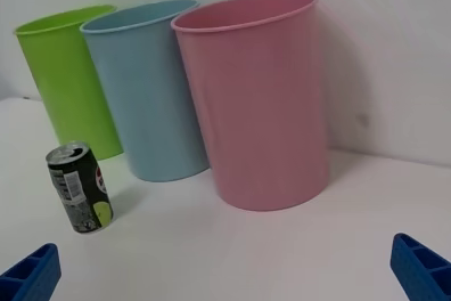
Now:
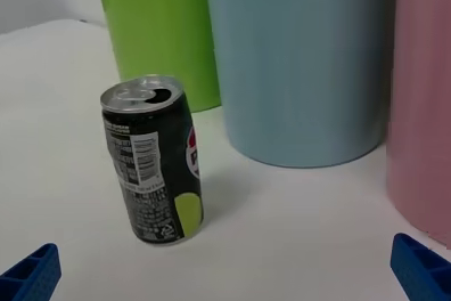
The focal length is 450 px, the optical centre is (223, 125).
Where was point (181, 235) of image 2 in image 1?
[100, 225]
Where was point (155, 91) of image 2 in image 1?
[74, 150]
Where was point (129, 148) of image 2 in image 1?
[63, 181]
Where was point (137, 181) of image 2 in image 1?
[70, 198]
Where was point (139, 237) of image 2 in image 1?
[76, 230]
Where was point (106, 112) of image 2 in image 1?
[49, 164]
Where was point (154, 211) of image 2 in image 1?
[82, 213]
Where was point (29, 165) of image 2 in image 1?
[5, 206]
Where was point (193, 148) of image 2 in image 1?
[99, 177]
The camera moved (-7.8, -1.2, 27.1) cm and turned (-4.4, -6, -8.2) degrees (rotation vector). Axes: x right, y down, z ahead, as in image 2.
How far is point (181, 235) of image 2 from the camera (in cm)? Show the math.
In image 1: (100, 225)
Lens distortion: small
With the camera's turn undone = (100, 225) rotated by (4.4, 6, 8.2) degrees = (140, 173)
Disparity in y = 173 - 235 = -62 px
Pixels from centre = 173 - 125 = 48 px
Depth = (focal length * move down - pixels from centre * move ahead) / disparity = (450 * (-1.2) - 48 * 27.1) / (-62) = (-540 - 1300.8) / (-62) = -1840.8 / (-62) = 29.7 cm
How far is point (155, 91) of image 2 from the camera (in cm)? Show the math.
In image 1: (74, 150)
Lens distortion: small
With the camera's turn undone = (74, 150) rotated by (4.4, 6, 8.2) degrees = (125, 98)
Disparity in x = 125 - 155 = -30 px
Pixels from centre = 125 - 223 = -98 px
Depth = (focal length * move right - pixels from centre * move ahead) / disparity = (450 * (-7.8) - (-98) * 27.1) / (-30) = (-3510 - (-2655.8)) / (-30) = -854.2 / (-30) = 28.5 cm
